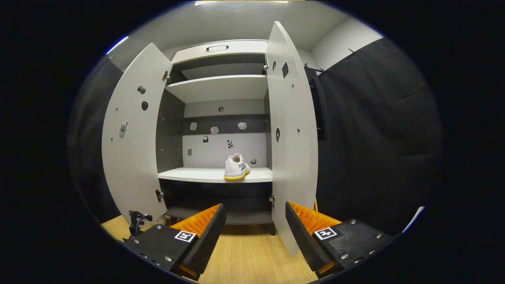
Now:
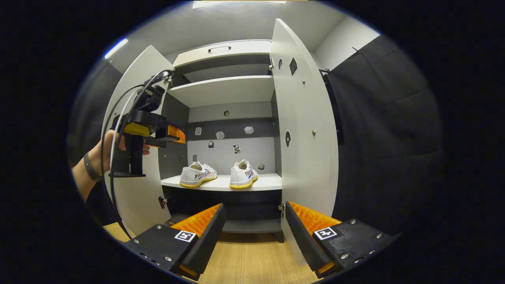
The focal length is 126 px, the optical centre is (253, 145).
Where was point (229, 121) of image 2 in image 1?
[223, 117]
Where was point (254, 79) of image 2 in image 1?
[248, 78]
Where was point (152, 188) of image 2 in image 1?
[149, 182]
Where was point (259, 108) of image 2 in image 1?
[253, 105]
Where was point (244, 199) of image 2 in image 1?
[238, 191]
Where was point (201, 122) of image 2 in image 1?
[196, 117]
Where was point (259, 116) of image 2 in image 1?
[252, 113]
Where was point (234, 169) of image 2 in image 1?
[229, 161]
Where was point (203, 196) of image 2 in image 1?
[199, 188]
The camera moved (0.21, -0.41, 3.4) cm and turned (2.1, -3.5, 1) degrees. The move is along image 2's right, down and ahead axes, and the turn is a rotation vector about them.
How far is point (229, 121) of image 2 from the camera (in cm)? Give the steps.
In image 1: (223, 117)
Lens distortion: small
With the camera's turn undone = (223, 117) rotated by (-2.1, 3.5, -1) degrees = (231, 123)
Parallax in x = 231 - 229 = 2 px, too small to triangulate
Estimated depth ~ 69.2 cm
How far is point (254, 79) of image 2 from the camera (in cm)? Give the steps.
In image 1: (248, 78)
Lens distortion: too large to triangulate
Estimated depth ~ 45.3 cm
